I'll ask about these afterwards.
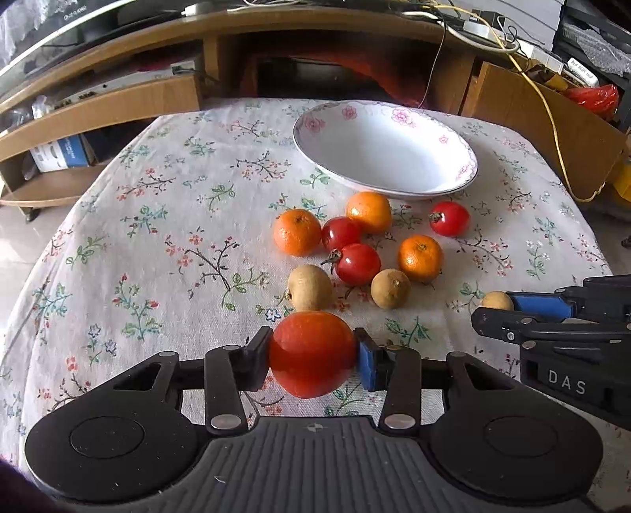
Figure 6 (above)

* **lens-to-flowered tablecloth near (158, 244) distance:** 0.203 m
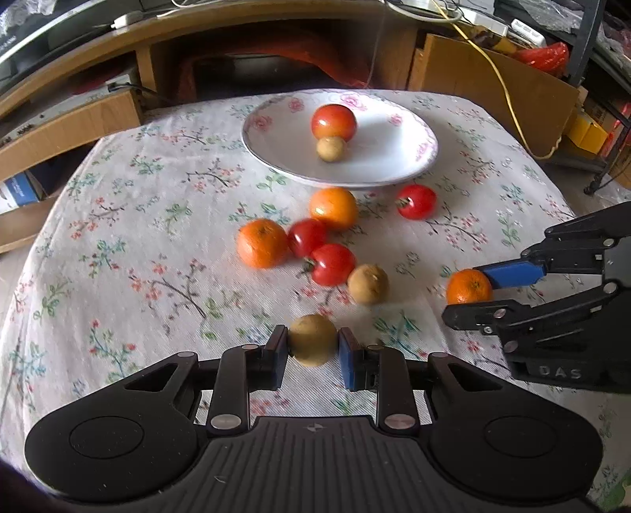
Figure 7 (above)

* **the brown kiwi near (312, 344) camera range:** 0.138 m
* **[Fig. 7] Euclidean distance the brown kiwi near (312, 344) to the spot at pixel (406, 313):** 0.074 m
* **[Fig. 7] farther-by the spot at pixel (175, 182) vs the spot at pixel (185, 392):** 0.167 m
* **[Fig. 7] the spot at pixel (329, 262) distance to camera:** 0.175 m
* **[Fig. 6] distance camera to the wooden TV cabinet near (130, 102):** 0.325 m
